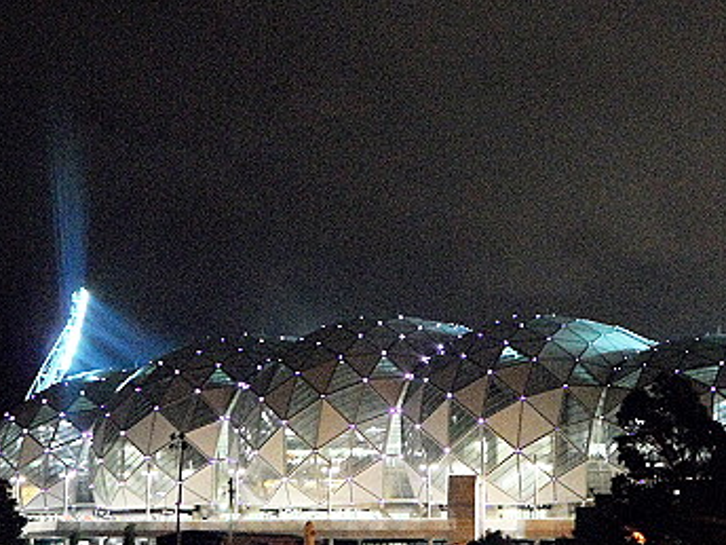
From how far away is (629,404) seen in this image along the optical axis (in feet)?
172

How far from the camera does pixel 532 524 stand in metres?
78.9

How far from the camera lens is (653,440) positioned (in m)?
52.3

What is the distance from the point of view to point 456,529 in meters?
72.4

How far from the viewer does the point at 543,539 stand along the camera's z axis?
78.4m

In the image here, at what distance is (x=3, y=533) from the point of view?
78973mm
